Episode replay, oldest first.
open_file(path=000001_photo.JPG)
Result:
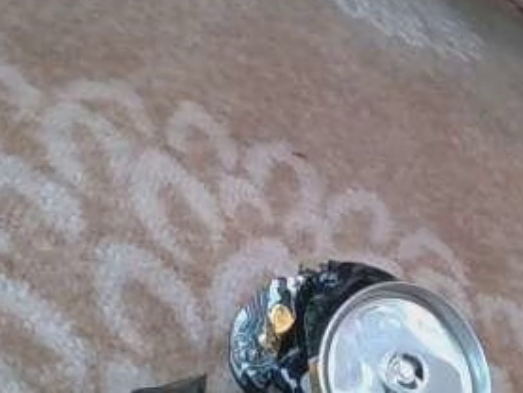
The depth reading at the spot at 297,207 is 335 mm.
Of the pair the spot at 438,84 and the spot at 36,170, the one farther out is the spot at 438,84.
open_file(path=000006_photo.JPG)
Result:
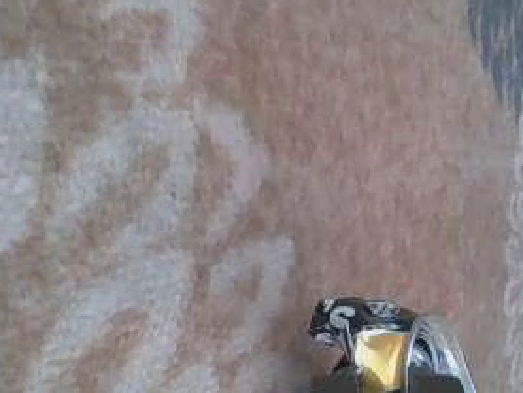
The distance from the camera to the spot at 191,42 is 214 mm.
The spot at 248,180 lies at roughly 239 mm from the camera.
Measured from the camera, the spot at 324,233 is 282 mm away.
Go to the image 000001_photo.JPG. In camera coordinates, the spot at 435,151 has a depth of 470 mm.
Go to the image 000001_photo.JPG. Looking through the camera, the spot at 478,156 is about 503 mm away.
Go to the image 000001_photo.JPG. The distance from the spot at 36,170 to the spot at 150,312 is 71 mm.
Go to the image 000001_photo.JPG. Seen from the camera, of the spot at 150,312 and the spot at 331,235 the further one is the spot at 331,235.
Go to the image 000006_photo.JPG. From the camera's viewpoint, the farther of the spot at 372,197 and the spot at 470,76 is the spot at 470,76.
